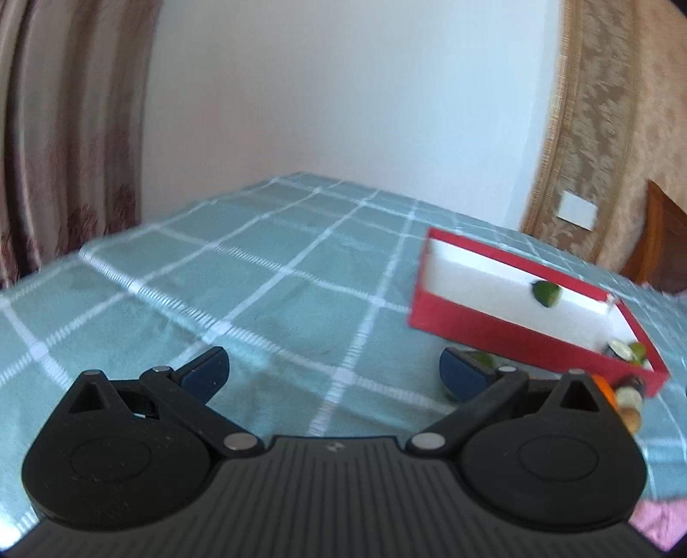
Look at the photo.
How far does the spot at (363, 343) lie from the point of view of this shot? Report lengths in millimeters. Roughly 222 millimeters from the viewpoint.
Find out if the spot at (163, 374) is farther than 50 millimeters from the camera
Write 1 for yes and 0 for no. 1
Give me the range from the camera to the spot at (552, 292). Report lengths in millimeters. It's about 314 millimeters away.
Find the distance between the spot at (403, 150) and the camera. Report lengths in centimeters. 83.5 centimeters or so.
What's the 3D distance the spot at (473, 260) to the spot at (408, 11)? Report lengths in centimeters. Straight line: 76.6 centimeters.
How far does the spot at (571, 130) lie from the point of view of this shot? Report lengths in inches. The depth is 26.9 inches.
